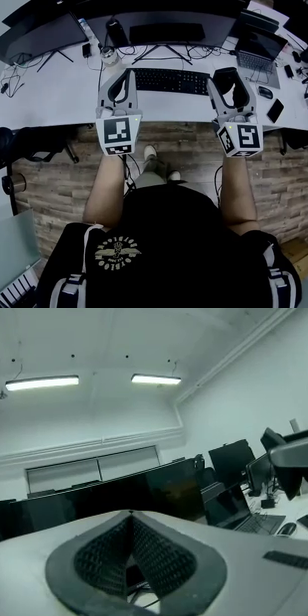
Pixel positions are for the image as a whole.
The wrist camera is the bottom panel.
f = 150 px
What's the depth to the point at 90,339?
Approximately 6.2 feet
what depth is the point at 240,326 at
Approximately 7.4 feet
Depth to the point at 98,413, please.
Approximately 11.7 feet
